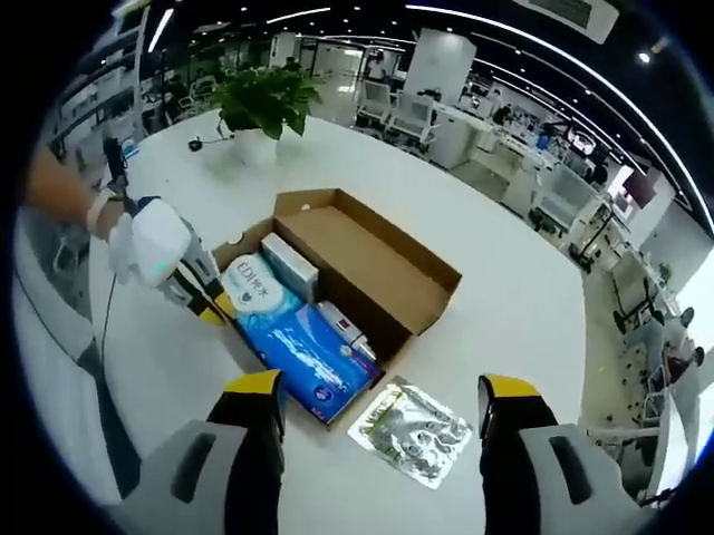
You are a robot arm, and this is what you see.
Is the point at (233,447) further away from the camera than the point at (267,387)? No
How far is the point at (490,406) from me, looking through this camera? Maybe 7.1 centimeters.
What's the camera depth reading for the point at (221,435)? It's about 4.8 centimeters away.
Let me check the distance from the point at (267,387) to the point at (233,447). approx 3.8 centimeters
